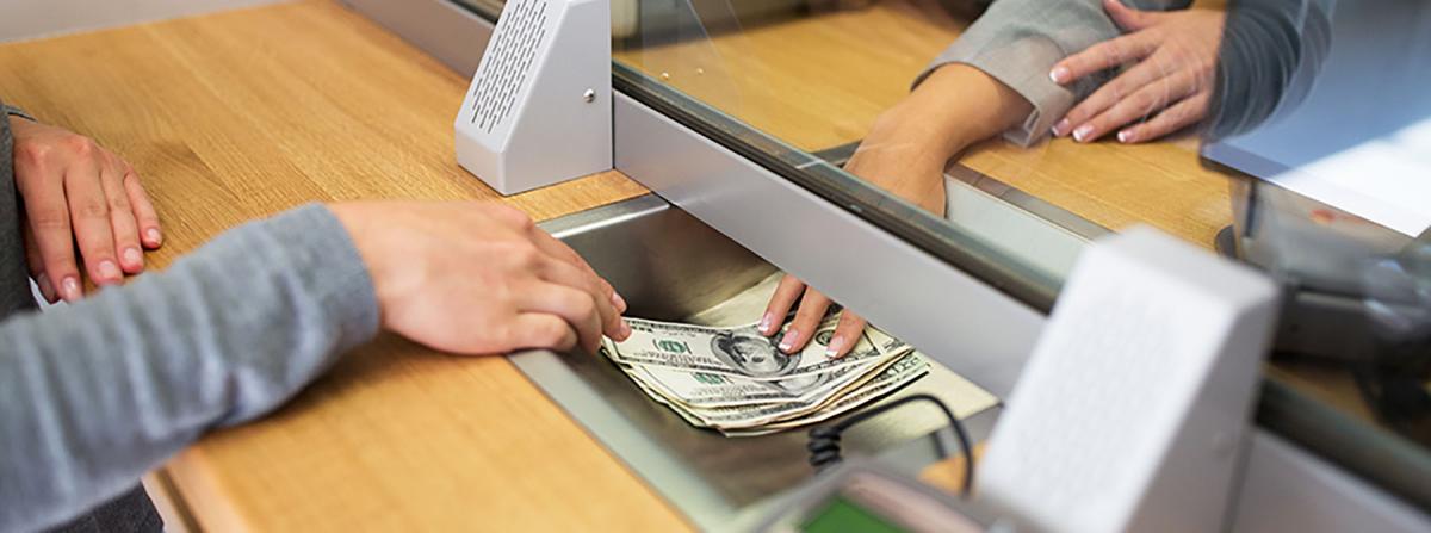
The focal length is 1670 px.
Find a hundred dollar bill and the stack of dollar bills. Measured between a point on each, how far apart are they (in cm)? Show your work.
Hundred dollar bill: pixel (739, 348), depth ≈ 85.4 cm
Stack of dollar bills: pixel (759, 375), depth ≈ 83.1 cm
Gap across the image ≈ 1.5 cm
Depth gap = 85.4 - 83.1 = 2.3 cm
Distance = √(gap across the image² + depth gap²) = √(1.5² + 2.3²) = 2.7 cm
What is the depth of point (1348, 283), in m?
0.635
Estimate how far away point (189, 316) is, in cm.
64.9
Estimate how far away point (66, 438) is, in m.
0.622
